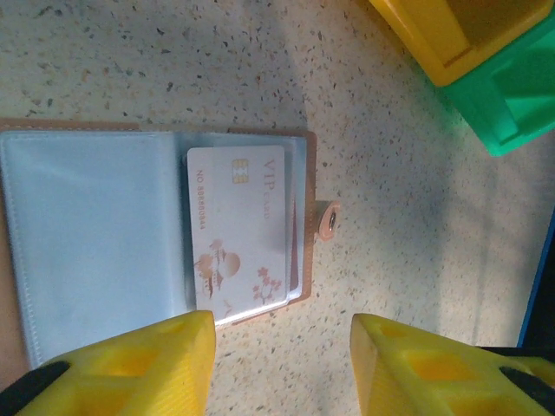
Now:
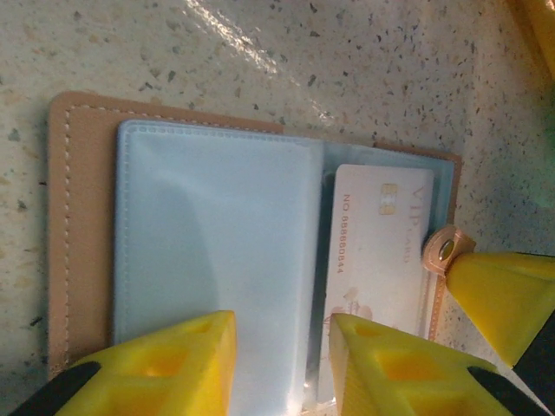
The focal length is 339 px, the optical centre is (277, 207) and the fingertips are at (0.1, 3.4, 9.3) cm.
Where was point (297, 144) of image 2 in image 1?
[149, 136]
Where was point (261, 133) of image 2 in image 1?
[118, 131]
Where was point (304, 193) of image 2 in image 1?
[162, 173]
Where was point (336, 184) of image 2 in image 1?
[188, 163]
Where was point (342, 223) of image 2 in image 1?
[198, 191]
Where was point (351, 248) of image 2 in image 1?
[210, 209]
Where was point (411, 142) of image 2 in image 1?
[272, 120]
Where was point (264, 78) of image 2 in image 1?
[127, 91]
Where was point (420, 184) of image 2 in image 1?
[270, 157]
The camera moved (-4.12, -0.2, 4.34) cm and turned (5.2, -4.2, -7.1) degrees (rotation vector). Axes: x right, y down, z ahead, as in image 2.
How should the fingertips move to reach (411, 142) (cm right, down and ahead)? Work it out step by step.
Match in image 1: (272, 120)
Lens distortion: small
With the camera's turn undone = (272, 120) rotated by (-5.2, 4.2, 7.1) degrees = (305, 153)
Disparity in x = 305 - 411 = -106 px
Pixels from centre = 305 - 277 = 28 px
Depth = (focal length * move right - pixels from centre * move ahead) / disparity = (339 * (-4.12) - 28 * 4.34) / (-106) = (-1396.68 - 121.52) / (-106) = -1518.2 / (-106) = 14.3 cm
Right of the camera = (x - centre x) * depth / focal length = (411 - 277) * 14.3 / 339 = 5.7 cm
Down from the camera = (y - centre y) * depth / focal length = (142 - 207) * 14.3 / 339 = -2.7 cm
From the fingertips = (right, down, depth) - fingertips = (5.7, -2.7, 14.3) - (0.1, 3.4, 9.3) = (5.6, -6.1, 5.0) cm
Would closing now pinch that exact spot? no
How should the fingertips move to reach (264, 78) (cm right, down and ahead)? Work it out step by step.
Match in image 1: (127, 91)
Lens distortion: small
With the camera's turn undone = (127, 91) rotated by (-5.2, 4.2, 7.1) degrees = (172, 112)
Disparity in x = 172 - 264 = -92 px
Pixels from centre = 172 - 277 = -105 px
Depth = (focal length * move right - pixels from centre * move ahead) / disparity = (339 * (-4.12) - (-105) * 4.34) / (-92) = (-1396.68 - (-455.7)) / (-92) = -940.98 / (-92) = 10.2 cm
Right of the camera = (x - centre x) * depth / focal length = (264 - 277) * 10.2 / 339 = -0.4 cm
Down from the camera = (y - centre y) * depth / focal length = (78 - 207) * 10.2 / 339 = -3.9 cm
From the fingertips = (right, down, depth) - fingertips = (-0.4, -3.9, 10.2) - (0.1, 3.4, 9.3) = (-0.5, -7.3, 0.9) cm
Would closing now pinch that exact spot? no
